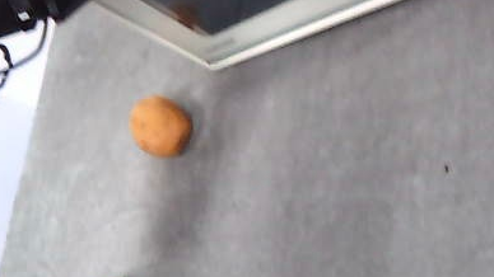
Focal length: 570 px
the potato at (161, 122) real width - 2.8 in
